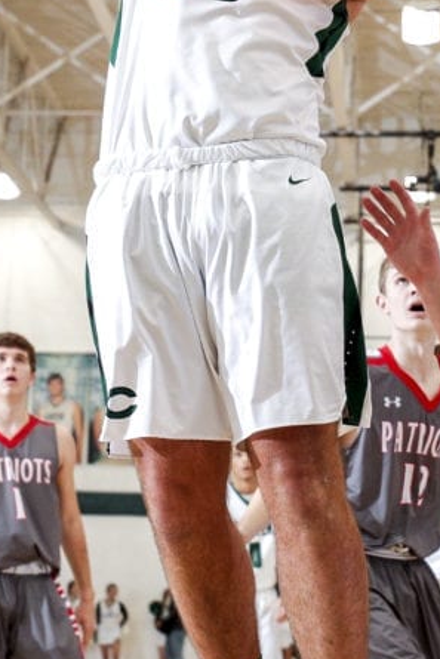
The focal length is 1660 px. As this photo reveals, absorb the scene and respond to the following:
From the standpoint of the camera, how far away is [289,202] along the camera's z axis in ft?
10.00

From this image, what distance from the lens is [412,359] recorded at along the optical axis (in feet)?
22.1

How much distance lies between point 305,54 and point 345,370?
0.62 meters

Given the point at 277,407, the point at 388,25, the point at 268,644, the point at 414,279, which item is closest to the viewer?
the point at 277,407

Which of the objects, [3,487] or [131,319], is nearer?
[131,319]

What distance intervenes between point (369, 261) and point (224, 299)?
826 inches

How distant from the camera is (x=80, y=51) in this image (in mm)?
19284

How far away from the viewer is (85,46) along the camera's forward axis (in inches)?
748

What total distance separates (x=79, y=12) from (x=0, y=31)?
3.43 feet

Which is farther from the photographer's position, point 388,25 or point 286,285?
point 388,25

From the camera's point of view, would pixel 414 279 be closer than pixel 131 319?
No

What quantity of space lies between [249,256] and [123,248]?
250 millimetres

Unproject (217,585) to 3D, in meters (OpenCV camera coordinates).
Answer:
(-0.01, 0.49, 3.21)

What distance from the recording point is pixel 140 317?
309cm

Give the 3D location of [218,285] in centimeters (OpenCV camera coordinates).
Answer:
(0, -8, 306)

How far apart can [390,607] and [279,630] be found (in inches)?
207

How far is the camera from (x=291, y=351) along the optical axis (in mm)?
2992

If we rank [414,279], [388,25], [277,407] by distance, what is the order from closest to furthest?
[277,407] → [414,279] → [388,25]

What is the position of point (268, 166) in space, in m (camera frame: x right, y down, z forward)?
(0.09, -0.30, 3.08)

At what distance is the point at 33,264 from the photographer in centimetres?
2466

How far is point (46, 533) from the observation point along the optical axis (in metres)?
7.82

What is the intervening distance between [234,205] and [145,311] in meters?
0.26

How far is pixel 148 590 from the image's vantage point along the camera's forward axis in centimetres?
2389
